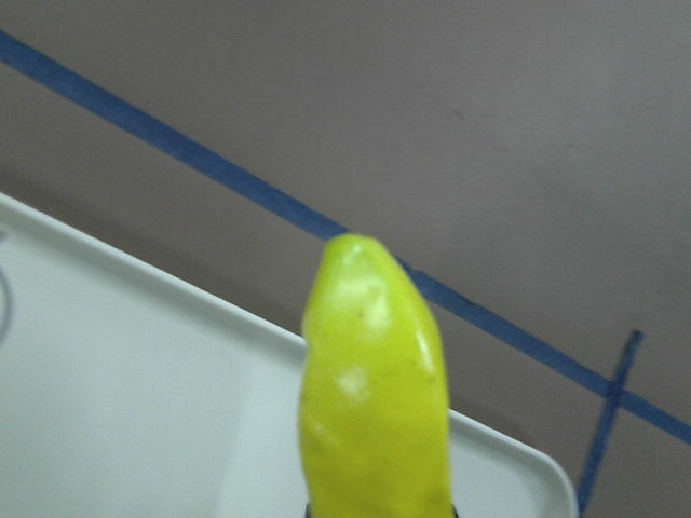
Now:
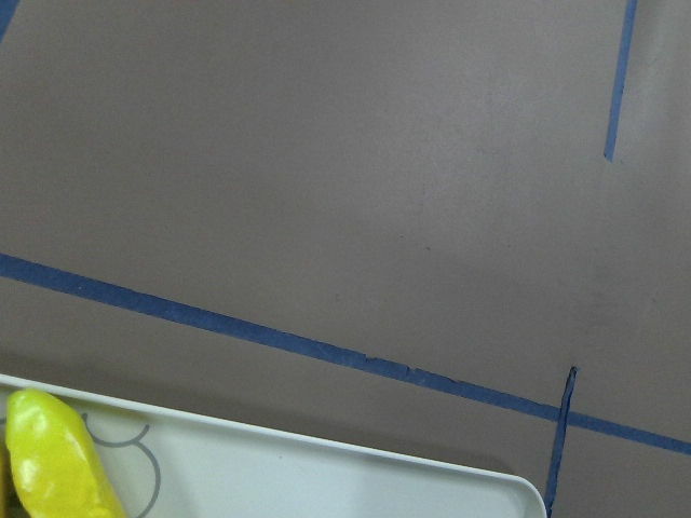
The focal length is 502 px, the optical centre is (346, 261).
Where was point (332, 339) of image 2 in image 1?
[308, 198]
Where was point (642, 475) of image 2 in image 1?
out of view
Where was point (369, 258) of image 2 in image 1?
[381, 106]
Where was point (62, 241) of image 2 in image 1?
out of view
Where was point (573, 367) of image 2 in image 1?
[636, 331]
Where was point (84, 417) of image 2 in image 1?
out of view
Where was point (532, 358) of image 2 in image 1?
[583, 304]
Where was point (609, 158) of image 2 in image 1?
out of view
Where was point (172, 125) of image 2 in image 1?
out of view
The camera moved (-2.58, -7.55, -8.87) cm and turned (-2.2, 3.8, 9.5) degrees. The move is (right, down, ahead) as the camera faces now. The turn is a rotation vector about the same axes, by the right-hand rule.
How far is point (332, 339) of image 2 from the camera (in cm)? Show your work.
Same point in image 1: (308, 198)
Lens distortion: small
Corrected for the turn = (308, 198) rotated by (2.2, -3.8, -9.5) degrees = (262, 188)
Disparity in y = 188 − 339 = -151 px
Pixels from centre = 188 − 261 = -73 px
Depth = (focal length × move down − pixels from centre × move ahead) / disparity = (502 × (-7.55) − (-73) × (-8.87)) / (-151) = (-3790.1 − 647.51) / (-151) = -4437.61 / (-151) = 29.4 cm
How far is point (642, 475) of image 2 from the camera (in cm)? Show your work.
Same point in image 1: out of view, so can't triangulate
Estimated depth ≈ 39.1 cm
